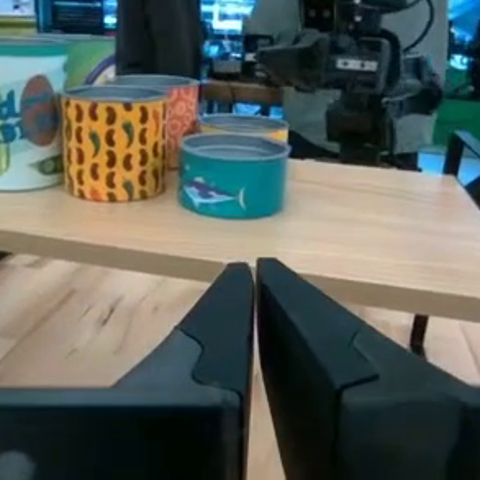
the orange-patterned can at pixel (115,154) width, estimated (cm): 5.7
